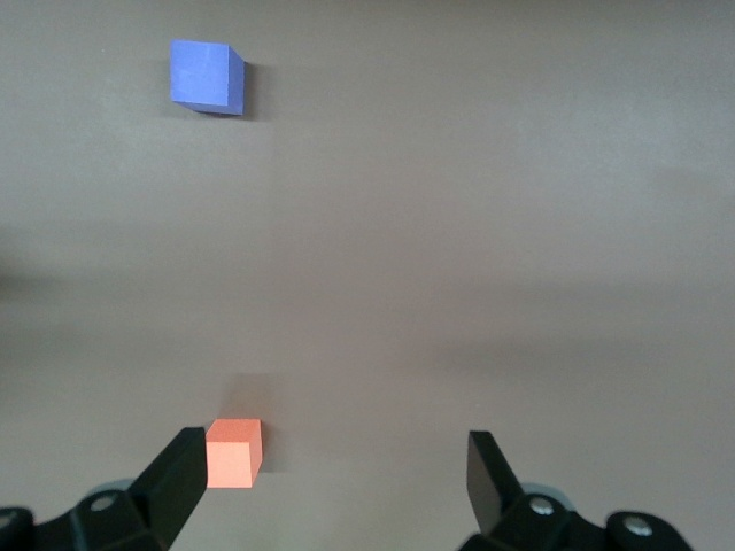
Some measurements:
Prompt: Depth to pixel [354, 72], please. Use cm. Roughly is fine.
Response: Around 51 cm.

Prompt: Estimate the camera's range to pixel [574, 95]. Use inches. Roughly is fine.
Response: Around 21 in.

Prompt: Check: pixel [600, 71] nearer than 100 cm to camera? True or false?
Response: True.

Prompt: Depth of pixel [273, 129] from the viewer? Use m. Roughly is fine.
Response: Around 0.52 m.

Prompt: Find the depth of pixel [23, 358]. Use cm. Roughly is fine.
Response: Around 57 cm.

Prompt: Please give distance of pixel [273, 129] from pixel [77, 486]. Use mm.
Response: Around 554 mm.

